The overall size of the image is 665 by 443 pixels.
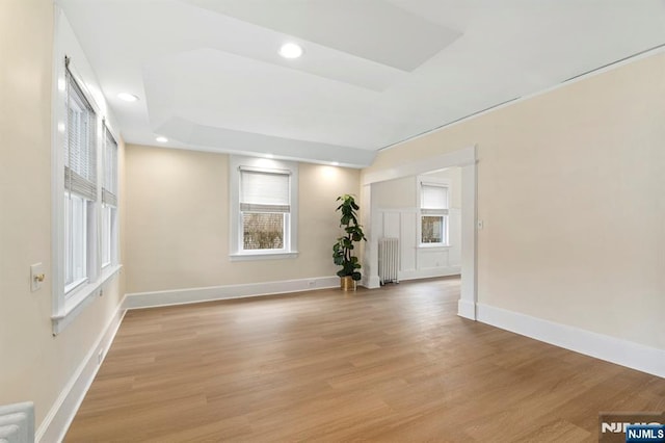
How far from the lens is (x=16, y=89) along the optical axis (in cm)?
126

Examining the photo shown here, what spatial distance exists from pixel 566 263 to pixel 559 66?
1.91m

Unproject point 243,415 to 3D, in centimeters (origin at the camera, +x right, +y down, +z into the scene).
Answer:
(-60, 130, 196)

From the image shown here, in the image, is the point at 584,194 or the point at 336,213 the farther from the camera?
the point at 336,213

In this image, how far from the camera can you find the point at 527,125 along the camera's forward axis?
131 inches

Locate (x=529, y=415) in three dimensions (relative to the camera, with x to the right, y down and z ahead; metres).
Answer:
(1.32, 1.30, 1.96)

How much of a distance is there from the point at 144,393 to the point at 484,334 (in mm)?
3393

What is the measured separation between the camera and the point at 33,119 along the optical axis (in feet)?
4.64

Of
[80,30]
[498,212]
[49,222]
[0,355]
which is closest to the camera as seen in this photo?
[0,355]

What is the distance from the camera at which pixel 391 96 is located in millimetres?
3225

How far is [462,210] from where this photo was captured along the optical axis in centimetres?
401

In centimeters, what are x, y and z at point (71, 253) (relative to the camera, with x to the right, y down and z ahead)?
(-187, 23, 209)

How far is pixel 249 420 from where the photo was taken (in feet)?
6.26

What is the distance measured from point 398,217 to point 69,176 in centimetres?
579

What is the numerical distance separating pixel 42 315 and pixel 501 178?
425cm

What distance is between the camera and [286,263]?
5.55 m

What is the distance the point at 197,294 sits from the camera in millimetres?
4820

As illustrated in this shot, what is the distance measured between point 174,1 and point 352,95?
1.89m

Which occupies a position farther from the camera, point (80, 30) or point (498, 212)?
point (498, 212)

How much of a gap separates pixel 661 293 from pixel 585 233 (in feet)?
2.29

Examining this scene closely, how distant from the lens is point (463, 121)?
398 cm

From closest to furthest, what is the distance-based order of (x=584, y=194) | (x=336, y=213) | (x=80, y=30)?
1. (x=80, y=30)
2. (x=584, y=194)
3. (x=336, y=213)
